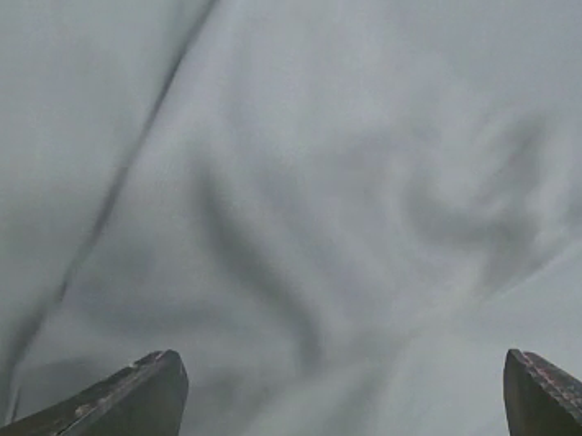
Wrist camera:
### Tell me how far into the scene the surface at (79, 331) sits, measured from the camera.
Around 195 millimeters.

### Tell me how far into the scene the surface at (472, 333) sits, measured from the camera.
Around 252 millimeters.

### Tell me how far into the scene the surface at (446, 363) sits, measured from the camera.
Around 246 millimeters.

### Tell me how far into the scene the surface at (422, 86) sits, measured from the camera.
Around 250 millimeters.

### Tell me how far into the scene the surface at (325, 59) sits, measured from the camera.
Around 234 millimeters.

### Tell me how far into the scene the surface at (99, 45) sits, measured from the camera.
Around 204 millimeters.

### Report the depth value at the surface at (251, 102).
I'd say 222 millimeters.

### need distance the surface at (251, 102) to the surface at (79, 331)
Roughly 91 millimeters in a straight line.

